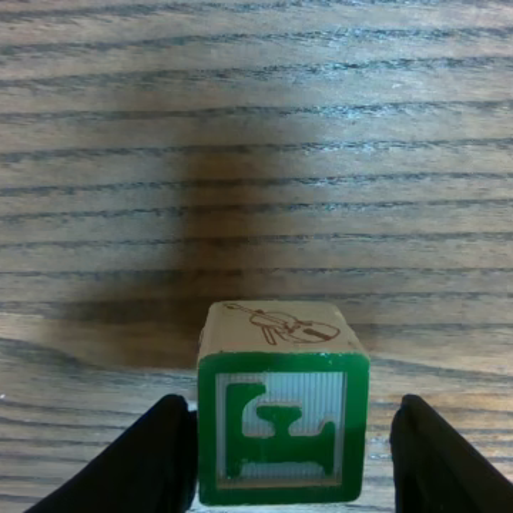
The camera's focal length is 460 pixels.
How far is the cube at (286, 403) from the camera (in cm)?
7.9
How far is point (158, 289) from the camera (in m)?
0.106
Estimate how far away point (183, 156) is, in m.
0.101
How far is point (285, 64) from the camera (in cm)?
9.9
